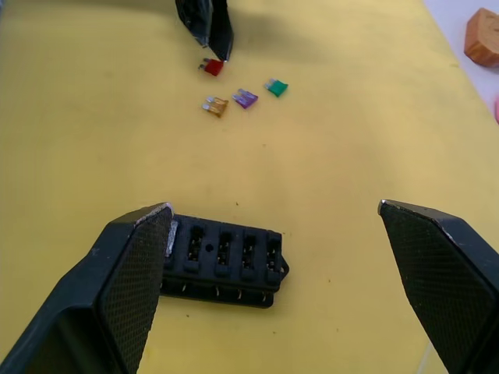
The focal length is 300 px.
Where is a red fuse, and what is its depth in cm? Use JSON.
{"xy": [212, 66], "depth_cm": 27.7}
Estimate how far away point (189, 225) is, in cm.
18.6
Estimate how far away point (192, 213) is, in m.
0.216
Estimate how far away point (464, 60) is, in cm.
43.0
